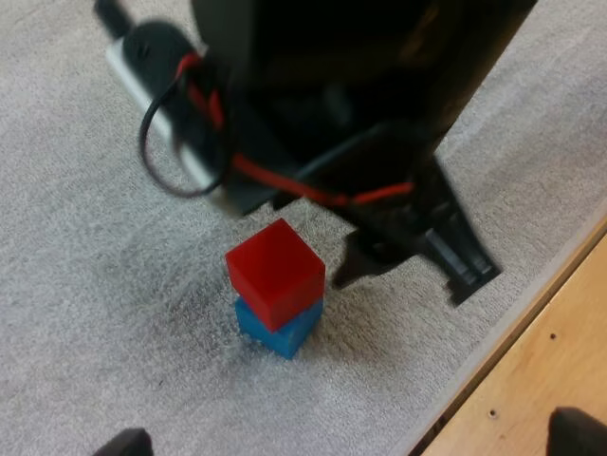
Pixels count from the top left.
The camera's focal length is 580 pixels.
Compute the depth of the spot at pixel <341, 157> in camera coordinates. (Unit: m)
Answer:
0.170 meters
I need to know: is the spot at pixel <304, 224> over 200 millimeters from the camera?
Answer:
Yes
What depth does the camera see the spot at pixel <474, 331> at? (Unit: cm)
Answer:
29.5 centimeters
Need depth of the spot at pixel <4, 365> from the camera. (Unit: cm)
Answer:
26.3 centimeters
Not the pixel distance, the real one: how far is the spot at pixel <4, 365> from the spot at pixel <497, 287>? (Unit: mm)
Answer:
244 millimeters
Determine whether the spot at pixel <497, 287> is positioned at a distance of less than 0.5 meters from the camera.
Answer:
Yes
